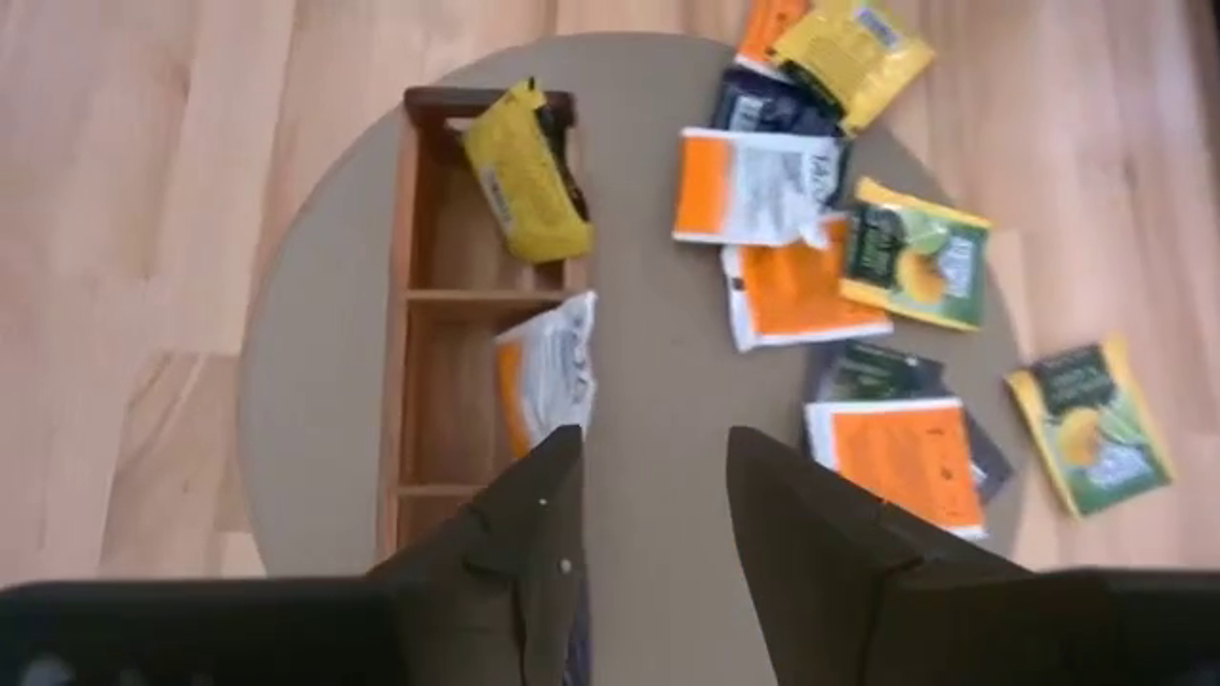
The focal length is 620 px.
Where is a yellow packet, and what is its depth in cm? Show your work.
Location: (509, 141)
Edge pixels: (496, 103), (565, 258)
Span in the image = sqrt((565 - 496)^2 + (258 - 103)^2) = 170 px
True span ≈ 6.5 cm
Distance from the camera = focal length * true span / span in the image = 620 * 6.5 / 170 = 23.7 cm
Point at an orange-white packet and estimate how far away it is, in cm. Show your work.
Location: (790, 307)
Edge pixels: (799, 242), (813, 342)
Span in the image = sqrt((813 - 799)^2 + (342 - 242)^2) = 101 px
True span ≈ 5.1 cm
Distance from the camera = focal length * true span / span in the image = 620 * 5.1 / 101 = 31.3 cm
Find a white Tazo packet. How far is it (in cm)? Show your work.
Location: (759, 178)
Edge pixels: (678, 184), (832, 194)
Span in the image = sqrt((832 - 678)^2 + (194 - 184)^2) = 154 px
True span ≈ 7.9 cm
Distance from the camera = focal length * true span / span in the image = 620 * 7.9 / 154 = 31.8 cm
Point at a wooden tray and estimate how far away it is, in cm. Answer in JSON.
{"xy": [464, 277], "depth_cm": 29.3}
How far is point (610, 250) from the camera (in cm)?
30.7
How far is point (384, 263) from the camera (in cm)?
29.7
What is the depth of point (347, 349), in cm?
28.9
